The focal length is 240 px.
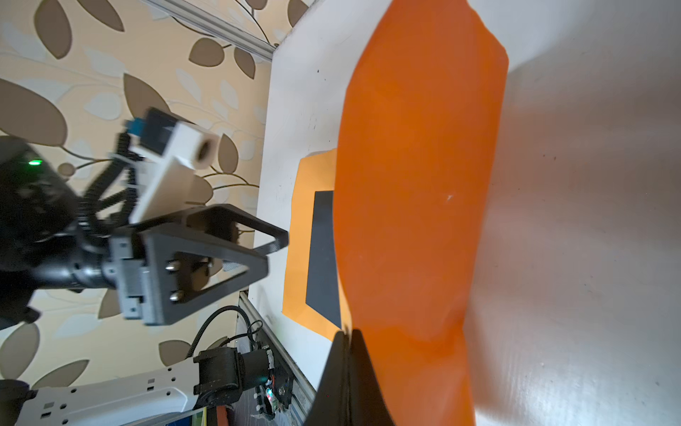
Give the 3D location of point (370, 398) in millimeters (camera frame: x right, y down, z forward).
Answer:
(6, 46, 61)

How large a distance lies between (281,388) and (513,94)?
566mm

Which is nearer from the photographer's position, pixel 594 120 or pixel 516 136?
pixel 594 120

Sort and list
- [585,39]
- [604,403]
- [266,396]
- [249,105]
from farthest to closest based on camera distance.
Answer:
[249,105]
[266,396]
[585,39]
[604,403]

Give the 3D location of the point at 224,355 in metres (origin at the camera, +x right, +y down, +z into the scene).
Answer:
(-0.238, 0.267, 0.458)

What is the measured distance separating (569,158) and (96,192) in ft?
1.22

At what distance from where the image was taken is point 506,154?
19.5cm

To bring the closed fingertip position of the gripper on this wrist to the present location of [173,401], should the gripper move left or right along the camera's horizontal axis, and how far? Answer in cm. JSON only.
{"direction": "left", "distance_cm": 28.2}

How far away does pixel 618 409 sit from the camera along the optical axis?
0.14 m

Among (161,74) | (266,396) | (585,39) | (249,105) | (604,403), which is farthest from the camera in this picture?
(249,105)

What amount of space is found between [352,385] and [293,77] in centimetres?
63.3

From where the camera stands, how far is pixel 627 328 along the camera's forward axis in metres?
0.14

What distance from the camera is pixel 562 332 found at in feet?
0.53

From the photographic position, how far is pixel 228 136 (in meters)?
0.73

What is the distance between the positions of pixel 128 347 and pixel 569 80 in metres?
0.96

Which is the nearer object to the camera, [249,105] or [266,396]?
[266,396]

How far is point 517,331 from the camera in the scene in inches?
7.12

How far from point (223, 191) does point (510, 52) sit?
0.74 meters

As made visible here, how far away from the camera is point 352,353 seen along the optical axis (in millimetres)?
78

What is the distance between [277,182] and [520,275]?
0.53m

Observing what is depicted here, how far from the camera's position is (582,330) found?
15.3 cm

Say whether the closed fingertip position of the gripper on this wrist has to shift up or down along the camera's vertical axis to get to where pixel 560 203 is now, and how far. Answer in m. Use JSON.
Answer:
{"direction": "up", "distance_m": 0.053}

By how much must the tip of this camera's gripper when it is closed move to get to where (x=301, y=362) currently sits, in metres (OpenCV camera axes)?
(-0.085, 0.215, 0.342)

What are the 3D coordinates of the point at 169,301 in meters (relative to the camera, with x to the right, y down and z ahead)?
(-0.142, 0.070, 0.188)

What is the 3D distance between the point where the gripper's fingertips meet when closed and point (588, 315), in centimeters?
16.5

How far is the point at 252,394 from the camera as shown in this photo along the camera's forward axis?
490 millimetres

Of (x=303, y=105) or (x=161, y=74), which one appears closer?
(x=303, y=105)
